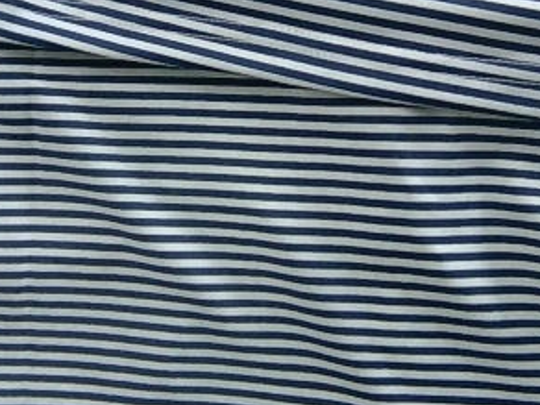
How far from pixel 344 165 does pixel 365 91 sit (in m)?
0.029

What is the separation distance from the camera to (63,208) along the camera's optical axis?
1.138 ft

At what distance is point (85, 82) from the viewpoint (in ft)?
1.108

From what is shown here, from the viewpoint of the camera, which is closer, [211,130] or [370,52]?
[370,52]

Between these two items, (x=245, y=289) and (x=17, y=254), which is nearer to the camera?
(x=245, y=289)

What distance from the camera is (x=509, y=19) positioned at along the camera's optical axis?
0.939ft

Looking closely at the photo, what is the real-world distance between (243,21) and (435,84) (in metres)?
0.075

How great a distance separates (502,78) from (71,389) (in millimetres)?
208

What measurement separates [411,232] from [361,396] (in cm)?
6.5

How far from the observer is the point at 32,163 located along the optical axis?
34.8 centimetres

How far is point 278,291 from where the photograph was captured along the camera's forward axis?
0.329 metres

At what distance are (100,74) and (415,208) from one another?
131mm

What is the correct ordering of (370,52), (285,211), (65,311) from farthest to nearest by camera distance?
(65,311)
(285,211)
(370,52)

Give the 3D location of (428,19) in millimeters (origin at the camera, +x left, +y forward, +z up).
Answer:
(-56, 295, 65)

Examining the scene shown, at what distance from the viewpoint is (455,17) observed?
0.957ft

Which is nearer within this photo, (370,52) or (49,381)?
(370,52)

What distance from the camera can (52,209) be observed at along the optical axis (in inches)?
13.71

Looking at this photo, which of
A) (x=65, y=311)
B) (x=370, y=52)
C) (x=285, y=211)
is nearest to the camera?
(x=370, y=52)

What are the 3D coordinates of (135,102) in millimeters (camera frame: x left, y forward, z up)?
(51, 336, 39)

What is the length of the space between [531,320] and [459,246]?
37 mm

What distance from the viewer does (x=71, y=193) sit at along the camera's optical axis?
34.5 cm

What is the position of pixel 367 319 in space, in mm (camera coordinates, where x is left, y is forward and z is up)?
(-36, 321, -43)

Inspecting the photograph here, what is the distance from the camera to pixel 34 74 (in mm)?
340
